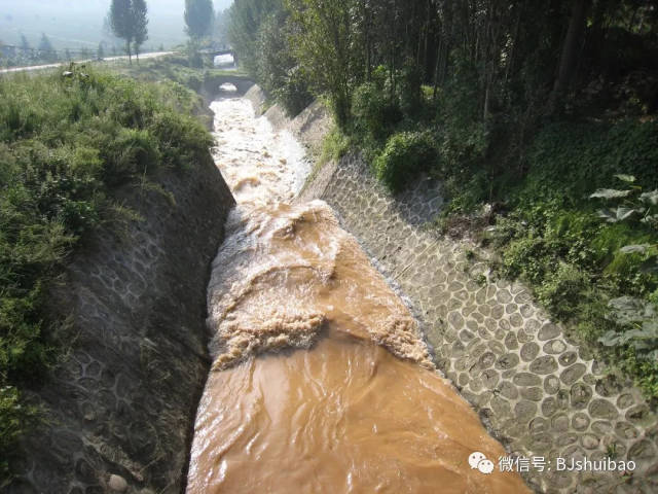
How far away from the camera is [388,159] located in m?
10.7

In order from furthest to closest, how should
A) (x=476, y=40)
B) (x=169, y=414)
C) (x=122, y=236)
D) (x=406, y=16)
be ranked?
(x=406, y=16) → (x=476, y=40) → (x=122, y=236) → (x=169, y=414)

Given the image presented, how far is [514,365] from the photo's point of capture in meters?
6.21

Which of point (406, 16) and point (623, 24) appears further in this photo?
point (406, 16)

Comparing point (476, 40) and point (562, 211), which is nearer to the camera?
point (562, 211)

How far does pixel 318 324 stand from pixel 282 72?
25795 millimetres

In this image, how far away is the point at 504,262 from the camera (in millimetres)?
7207

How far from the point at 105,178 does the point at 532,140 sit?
9.26 meters

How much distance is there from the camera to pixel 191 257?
9586 mm

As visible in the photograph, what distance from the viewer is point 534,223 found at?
723cm

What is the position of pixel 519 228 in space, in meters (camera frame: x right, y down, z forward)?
(3.56, -0.34, 7.32)

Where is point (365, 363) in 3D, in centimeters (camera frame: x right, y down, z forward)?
(66, 212, 711)

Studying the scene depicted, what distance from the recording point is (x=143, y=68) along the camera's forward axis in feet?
156

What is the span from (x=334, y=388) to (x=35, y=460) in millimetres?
4099

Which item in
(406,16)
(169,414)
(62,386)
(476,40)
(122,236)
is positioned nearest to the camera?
(62,386)

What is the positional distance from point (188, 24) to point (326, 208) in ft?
278

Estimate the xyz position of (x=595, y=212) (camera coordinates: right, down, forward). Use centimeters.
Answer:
(430, -56, 631)

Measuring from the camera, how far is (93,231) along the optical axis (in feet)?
23.3

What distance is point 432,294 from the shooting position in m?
8.27

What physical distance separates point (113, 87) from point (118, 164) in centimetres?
467

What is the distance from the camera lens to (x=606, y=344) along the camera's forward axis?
15.3 feet

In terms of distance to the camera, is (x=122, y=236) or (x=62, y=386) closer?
(x=62, y=386)

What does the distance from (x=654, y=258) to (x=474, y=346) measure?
2.92 meters
